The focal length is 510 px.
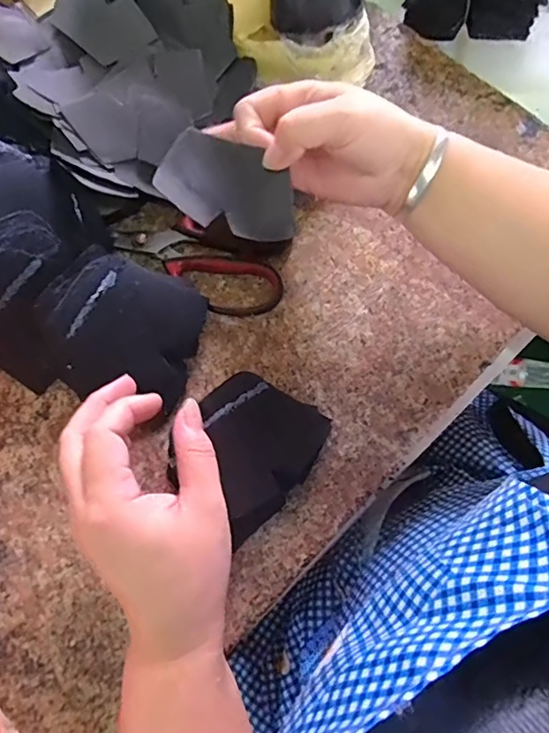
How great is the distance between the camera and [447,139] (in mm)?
311

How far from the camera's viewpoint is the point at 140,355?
1.200 feet

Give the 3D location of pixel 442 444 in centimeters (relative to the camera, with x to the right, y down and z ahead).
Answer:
(15.5, 7.2, 47.0)

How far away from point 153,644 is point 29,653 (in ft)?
0.505

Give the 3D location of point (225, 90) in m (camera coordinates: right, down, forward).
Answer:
(-0.041, -0.233, 0.430)

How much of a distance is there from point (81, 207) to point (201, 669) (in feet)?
1.035

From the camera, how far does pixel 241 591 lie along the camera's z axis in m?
0.347

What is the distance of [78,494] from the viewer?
0.814 feet

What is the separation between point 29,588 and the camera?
35.0 cm

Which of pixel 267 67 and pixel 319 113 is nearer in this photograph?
pixel 319 113

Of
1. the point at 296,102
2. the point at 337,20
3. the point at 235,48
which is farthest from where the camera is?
the point at 235,48

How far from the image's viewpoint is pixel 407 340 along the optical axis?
0.388 metres

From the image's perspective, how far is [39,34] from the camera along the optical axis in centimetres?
39.9

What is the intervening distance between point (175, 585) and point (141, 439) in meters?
0.157

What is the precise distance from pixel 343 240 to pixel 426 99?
15.2 centimetres

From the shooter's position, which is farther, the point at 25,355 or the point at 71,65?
the point at 71,65

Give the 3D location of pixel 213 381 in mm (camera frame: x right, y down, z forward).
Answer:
(-46, 11, 384)

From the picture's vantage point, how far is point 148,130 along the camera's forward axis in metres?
0.388

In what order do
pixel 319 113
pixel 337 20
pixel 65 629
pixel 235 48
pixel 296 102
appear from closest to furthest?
pixel 319 113 → pixel 296 102 → pixel 65 629 → pixel 337 20 → pixel 235 48

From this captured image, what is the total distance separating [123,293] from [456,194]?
22.8 cm

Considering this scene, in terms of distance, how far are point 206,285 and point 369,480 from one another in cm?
19.3

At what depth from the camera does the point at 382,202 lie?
0.332m

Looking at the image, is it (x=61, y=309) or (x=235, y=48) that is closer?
(x=61, y=309)
